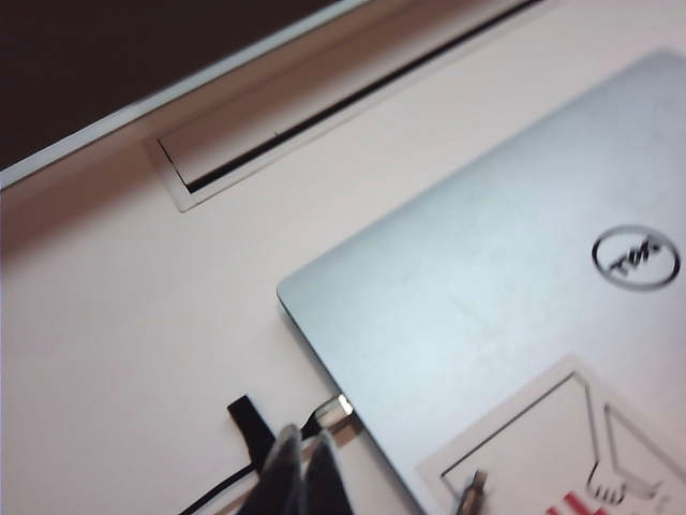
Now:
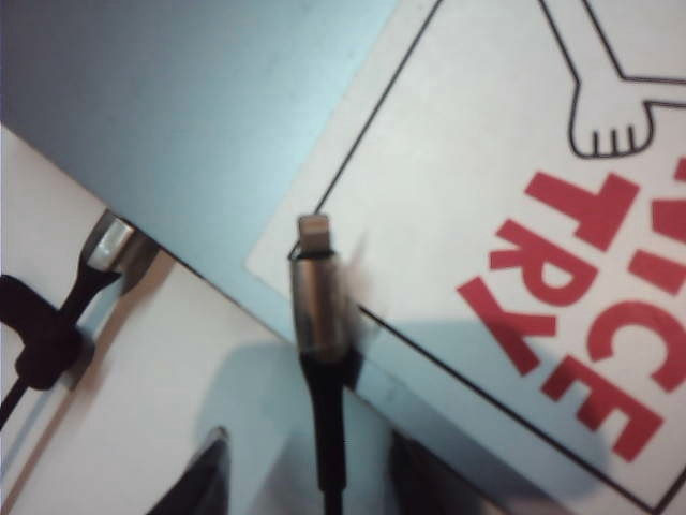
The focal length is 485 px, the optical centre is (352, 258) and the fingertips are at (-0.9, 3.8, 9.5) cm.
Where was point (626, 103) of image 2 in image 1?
[615, 481]
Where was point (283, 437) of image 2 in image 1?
out of view
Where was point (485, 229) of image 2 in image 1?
[541, 507]
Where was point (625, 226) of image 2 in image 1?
out of view
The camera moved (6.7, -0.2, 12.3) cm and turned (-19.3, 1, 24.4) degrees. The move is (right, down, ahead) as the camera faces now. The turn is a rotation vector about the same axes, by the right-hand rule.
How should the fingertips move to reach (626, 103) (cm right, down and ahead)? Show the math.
In image 1: (615, 481)
Lens distortion: small
Without the rotation = (615, 481) rotated by (19.3, -1, -24.4) degrees = (622, 192)
Parallax in y = 192 - 103 = 89 px
Pixels from centre = 192 - 258 = -66 px
Depth = (focal length * move down - pixels from centre * move ahead) / parallax = (485 * (-0.2) - (-66) * 12.3) / 89 = (-97 - (-811.8)) / 89 = 714.8 / 89 = 8.0 cm
Right of the camera = (x - centre x) * depth / focal length = (626 - 352) * 8.0 / 485 = 4.5 cm
Down from the camera = (y - centre y) * depth / focal length = (103 - 258) * 8.0 / 485 = -2.6 cm
Offset = (right, down, depth) - fingertips = (4.5, -2.6, 8.0) - (-0.9, 3.8, 9.5) = (5.4, -6.4, -1.5) cm
If I closed now, would that point be between the fingertips? no
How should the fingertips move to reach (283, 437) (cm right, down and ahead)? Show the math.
In image 1: out of view, so can't triangulate
Depth ~ 11.8 cm
Right of the camera = (x - centre x) * depth / focal length = (283 - 352) * 11.8 / 485 = -1.7 cm
Down from the camera = (y - centre y) * depth / focal length = (437 - 258) * 11.8 / 485 = 4.4 cm
Offset = (right, down, depth) - fingertips = (-1.7, 4.4, 11.8) - (-0.9, 3.8, 9.5) = (-0.8, 0.6, 2.3) cm
If I closed now, would that point be between the fingertips? no
